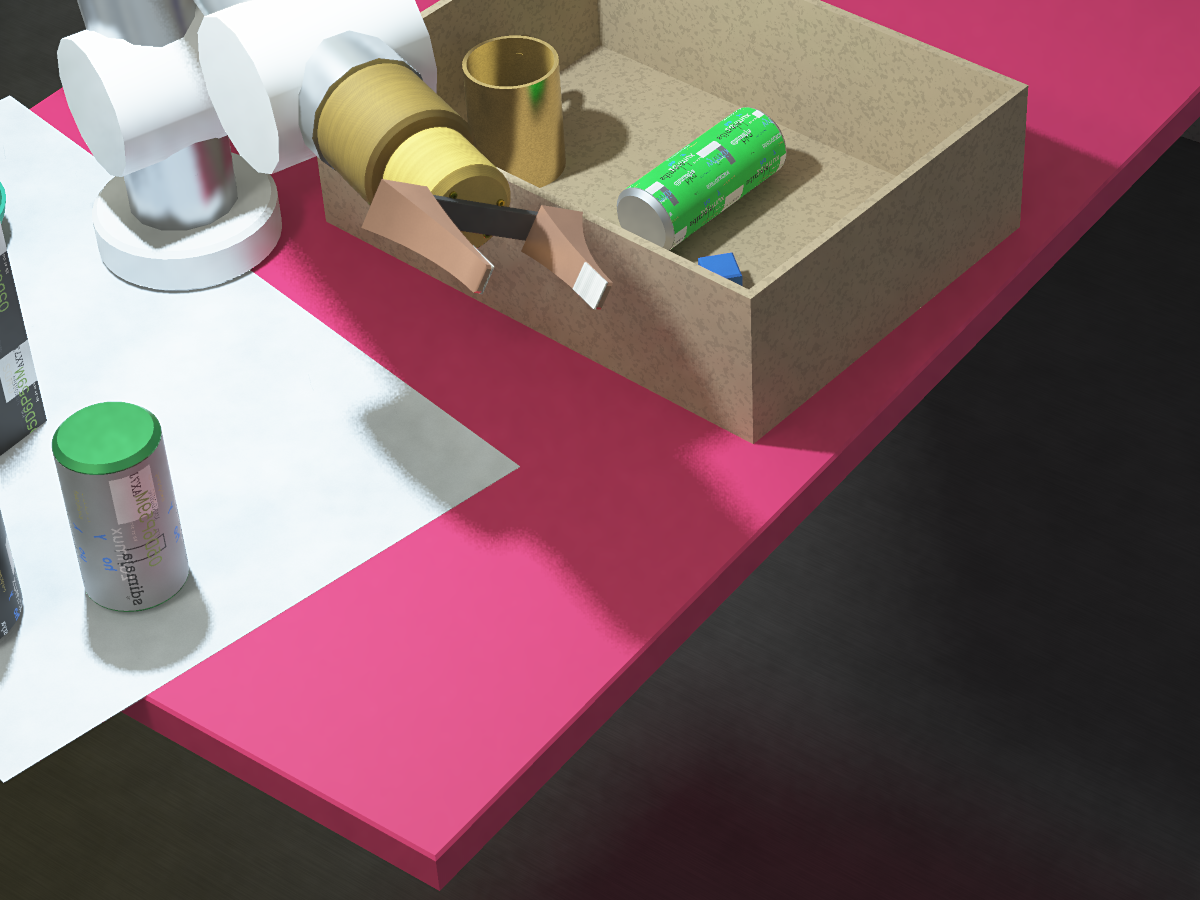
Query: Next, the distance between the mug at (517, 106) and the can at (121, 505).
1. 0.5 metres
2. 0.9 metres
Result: 1
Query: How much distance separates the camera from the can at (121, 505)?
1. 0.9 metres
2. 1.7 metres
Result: 2
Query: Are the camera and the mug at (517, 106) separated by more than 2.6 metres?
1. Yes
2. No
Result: 2
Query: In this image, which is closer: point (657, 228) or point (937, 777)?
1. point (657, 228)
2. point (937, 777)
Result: 1
